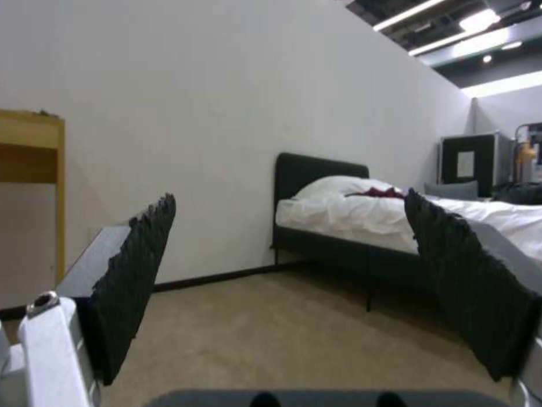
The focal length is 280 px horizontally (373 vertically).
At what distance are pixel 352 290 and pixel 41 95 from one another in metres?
2.226

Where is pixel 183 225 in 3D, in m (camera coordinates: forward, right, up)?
(2.071, -0.642, -0.122)

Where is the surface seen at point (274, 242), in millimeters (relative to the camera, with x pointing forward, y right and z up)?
(2610, 34, -266)

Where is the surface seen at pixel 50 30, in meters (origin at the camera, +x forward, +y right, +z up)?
(1.562, -1.229, 0.722)

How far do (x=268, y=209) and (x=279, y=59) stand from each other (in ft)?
3.372

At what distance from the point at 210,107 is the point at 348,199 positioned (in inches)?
45.75

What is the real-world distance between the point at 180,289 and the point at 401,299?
160.0 cm

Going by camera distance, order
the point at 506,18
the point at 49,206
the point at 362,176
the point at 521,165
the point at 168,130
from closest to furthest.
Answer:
the point at 49,206 < the point at 168,130 < the point at 362,176 < the point at 521,165 < the point at 506,18

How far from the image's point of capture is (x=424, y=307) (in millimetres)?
1897

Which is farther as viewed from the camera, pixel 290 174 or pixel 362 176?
pixel 362 176

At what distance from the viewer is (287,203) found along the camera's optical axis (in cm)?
254.6

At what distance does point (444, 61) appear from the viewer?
6942mm

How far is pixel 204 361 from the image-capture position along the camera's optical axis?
124.3 cm

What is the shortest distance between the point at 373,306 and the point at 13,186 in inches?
86.61

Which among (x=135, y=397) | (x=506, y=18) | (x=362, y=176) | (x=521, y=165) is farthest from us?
(x=506, y=18)

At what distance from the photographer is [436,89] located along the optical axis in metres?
4.544

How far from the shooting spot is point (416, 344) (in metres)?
1.442

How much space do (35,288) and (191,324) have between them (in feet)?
2.909

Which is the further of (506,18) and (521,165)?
(506,18)

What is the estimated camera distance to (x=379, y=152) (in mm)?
3610

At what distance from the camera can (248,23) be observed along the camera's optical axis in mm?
2364

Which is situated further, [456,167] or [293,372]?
[456,167]

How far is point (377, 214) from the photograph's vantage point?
1783 mm
